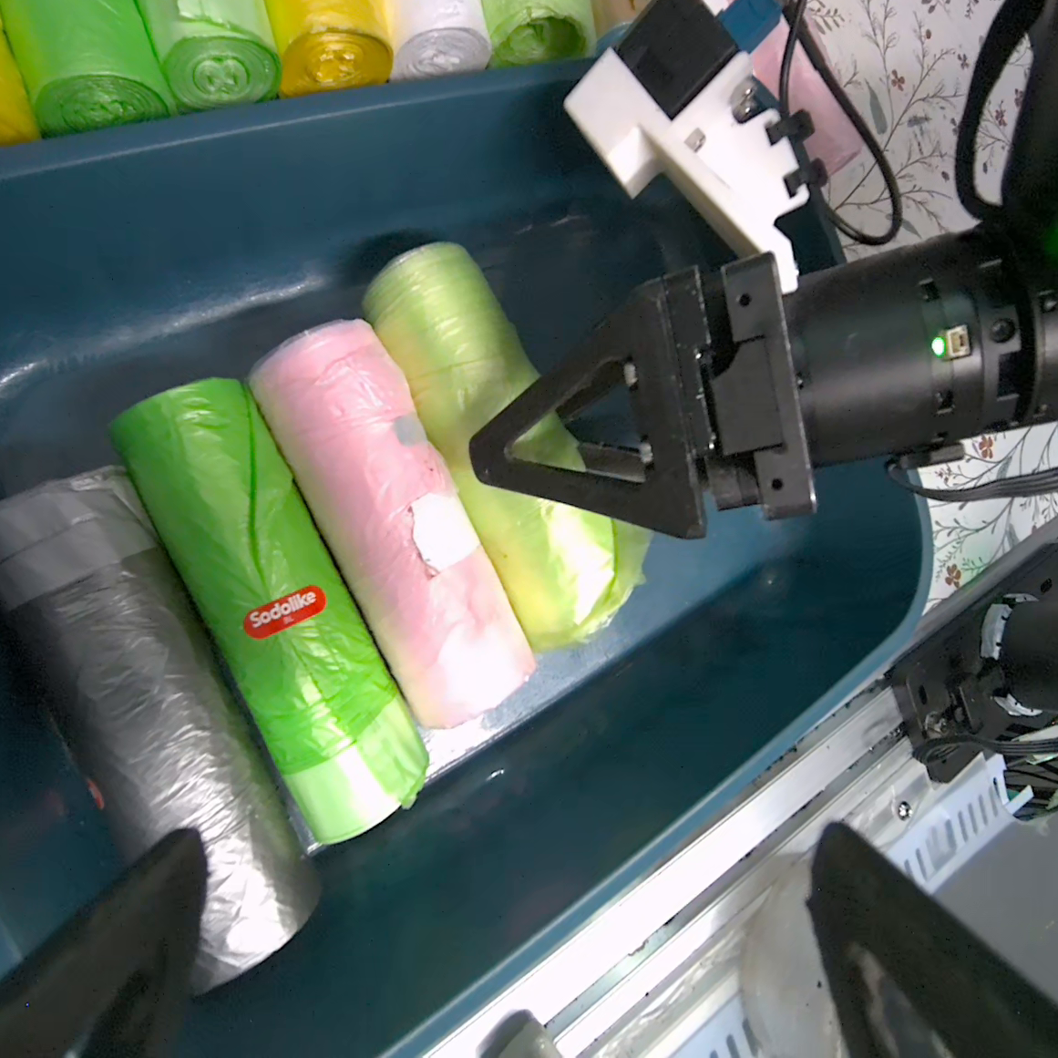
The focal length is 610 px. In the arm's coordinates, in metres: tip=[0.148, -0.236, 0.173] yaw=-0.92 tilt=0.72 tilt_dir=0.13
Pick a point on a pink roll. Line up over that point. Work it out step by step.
Pink roll: pixel (378, 495)
Going straight down, the gripper lands at: (364, 725)
Offset right in the picture ~ 0.001 m
Offset up in the picture ~ 0.069 m
Picture right, in the arm's axes = (cos(yaw), sin(yaw)) = (cos(-0.92), sin(-0.92)) = (0.606, -0.796)
Picture up, in the arm's axes = (-sin(yaw), cos(yaw)) = (0.796, 0.606)
Move = offset right * picture right + offset up * picture up = 0.001 * (0.606, -0.796) + 0.069 * (0.796, 0.606) = (0.056, 0.041) m
New position = tip + move = (0.148, -0.236) + (0.056, 0.041) = (0.204, -0.195) m
Length of the move = sqrt(0.056**2 + 0.041**2) = 0.069 m
Lined up already (within 0.02 m)? 0.069 >= 0.02, so no
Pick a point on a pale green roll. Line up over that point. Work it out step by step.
Pale green roll: pixel (452, 344)
Going straight down, the gripper lands at: (364, 725)
Offset right in the picture ~ 0.026 m
Offset up in the picture ~ 0.120 m
Picture right, in the arm's axes = (cos(yaw), sin(yaw)) = (cos(-0.92), sin(-0.92)) = (0.606, -0.796)
Picture up, in the arm's axes = (-sin(yaw), cos(yaw)) = (0.796, 0.606)
Move = offset right * picture right + offset up * picture up = 0.026 * (0.606, -0.796) + 0.120 * (0.796, 0.606) = (0.111, 0.052) m
New position = tip + move = (0.148, -0.236) + (0.111, 0.052) = (0.259, -0.184) m
Length of the move = sqrt(0.111**2 + 0.052**2) = 0.123 m
Lined up already (within 0.02 m)? 0.123 >= 0.02, so no
